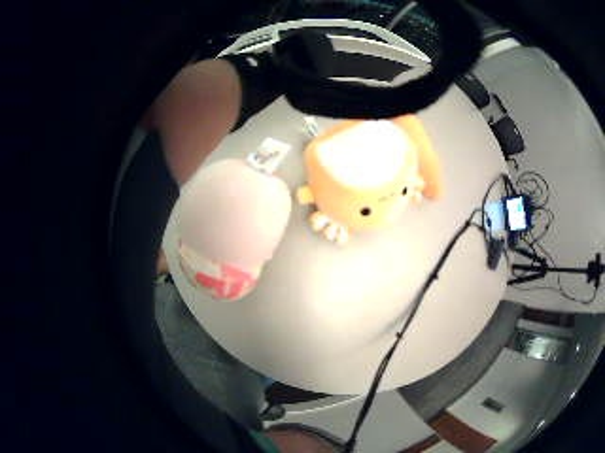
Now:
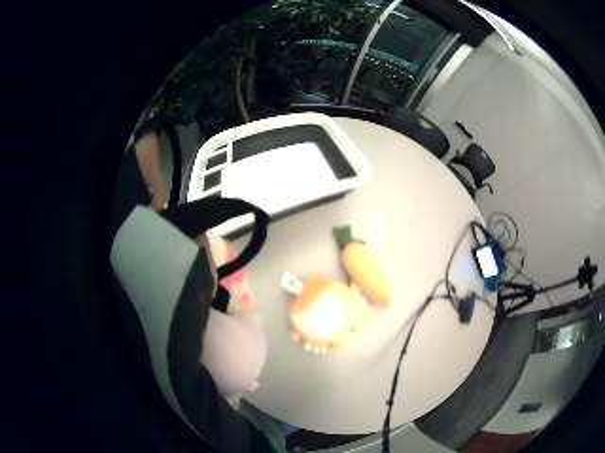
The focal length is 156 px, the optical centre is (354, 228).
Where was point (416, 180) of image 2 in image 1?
[458, 114]
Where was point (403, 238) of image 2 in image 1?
[445, 149]
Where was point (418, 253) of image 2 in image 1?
[457, 171]
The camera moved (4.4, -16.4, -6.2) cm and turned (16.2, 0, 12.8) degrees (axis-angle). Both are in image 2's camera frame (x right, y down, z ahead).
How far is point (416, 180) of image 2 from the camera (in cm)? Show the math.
Match in image 1: (458, 114)
Lens distortion: too large to triangulate
Depth by eye ≈ 50.5 cm
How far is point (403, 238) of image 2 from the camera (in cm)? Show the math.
Match in image 1: (445, 149)
Lens distortion: too large to triangulate
Depth by eye ≈ 39.4 cm
